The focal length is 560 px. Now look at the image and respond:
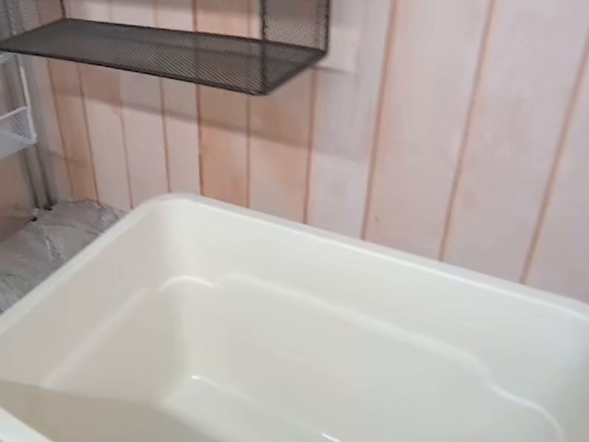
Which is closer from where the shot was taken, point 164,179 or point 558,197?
point 558,197

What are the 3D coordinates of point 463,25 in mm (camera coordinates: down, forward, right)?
(-148, 482, 129)

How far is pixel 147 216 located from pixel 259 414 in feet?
0.621

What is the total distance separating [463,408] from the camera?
0.404 m

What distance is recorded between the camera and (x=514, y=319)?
367 mm

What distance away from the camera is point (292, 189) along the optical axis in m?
0.620

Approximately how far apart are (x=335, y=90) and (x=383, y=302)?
0.226m

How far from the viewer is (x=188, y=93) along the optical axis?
628 mm

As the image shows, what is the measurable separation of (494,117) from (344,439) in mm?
277

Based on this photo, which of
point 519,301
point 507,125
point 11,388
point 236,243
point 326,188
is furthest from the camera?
point 326,188

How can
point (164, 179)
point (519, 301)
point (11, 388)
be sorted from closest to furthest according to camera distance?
point (11, 388) < point (519, 301) < point (164, 179)

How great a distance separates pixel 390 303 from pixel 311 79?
0.805 feet

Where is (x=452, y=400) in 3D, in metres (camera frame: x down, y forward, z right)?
(0.115, 0.406, 0.101)

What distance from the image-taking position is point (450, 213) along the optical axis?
21.76 inches

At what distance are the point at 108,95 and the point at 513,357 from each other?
0.536 meters

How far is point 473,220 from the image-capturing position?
546mm

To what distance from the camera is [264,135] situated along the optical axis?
0.607 metres

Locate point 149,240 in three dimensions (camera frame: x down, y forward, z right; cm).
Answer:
(1.5, 43.1, -11.9)

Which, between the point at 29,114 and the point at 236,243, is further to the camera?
the point at 29,114

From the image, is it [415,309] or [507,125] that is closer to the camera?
[415,309]

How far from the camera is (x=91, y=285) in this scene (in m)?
0.379

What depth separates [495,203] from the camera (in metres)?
0.531

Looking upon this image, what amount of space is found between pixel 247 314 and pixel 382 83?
0.765ft
